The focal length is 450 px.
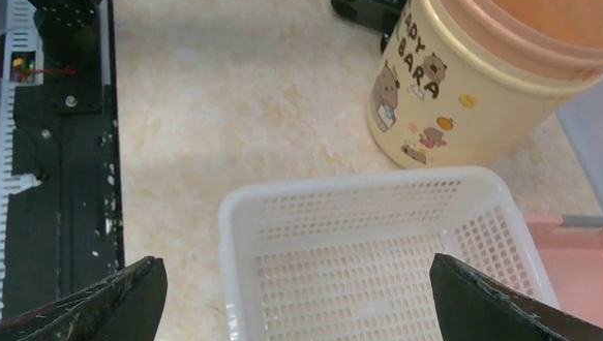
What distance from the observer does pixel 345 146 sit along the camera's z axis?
0.648 m

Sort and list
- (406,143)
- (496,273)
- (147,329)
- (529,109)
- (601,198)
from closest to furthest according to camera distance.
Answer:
1. (147,329)
2. (529,109)
3. (496,273)
4. (406,143)
5. (601,198)

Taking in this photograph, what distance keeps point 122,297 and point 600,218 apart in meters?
0.638

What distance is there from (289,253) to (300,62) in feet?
1.024

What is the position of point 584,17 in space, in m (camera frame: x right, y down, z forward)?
(0.341, -0.185, 0.542)

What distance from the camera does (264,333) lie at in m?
0.498

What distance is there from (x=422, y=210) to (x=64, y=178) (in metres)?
0.444

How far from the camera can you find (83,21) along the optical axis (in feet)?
1.766

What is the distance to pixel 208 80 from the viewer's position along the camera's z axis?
0.657 metres

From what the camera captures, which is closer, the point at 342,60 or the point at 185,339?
the point at 185,339

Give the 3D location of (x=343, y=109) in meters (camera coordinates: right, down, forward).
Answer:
(0.064, -0.091, 0.681)

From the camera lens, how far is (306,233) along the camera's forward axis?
1.797ft

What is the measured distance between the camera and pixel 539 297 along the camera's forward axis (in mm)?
480

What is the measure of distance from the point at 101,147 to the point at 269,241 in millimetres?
244

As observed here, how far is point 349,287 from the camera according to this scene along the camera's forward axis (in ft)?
1.788

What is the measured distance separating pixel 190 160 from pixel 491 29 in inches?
15.01

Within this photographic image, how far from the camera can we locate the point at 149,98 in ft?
2.043

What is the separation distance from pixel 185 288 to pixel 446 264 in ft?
1.401

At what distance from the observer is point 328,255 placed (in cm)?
56.0

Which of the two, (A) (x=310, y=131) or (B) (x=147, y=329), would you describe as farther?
(A) (x=310, y=131)

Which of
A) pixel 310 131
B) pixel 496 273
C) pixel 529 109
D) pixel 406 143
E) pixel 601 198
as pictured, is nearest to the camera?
pixel 529 109

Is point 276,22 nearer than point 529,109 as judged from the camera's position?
No

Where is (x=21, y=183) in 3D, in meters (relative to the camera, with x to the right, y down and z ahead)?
(-0.328, 0.016, 0.525)
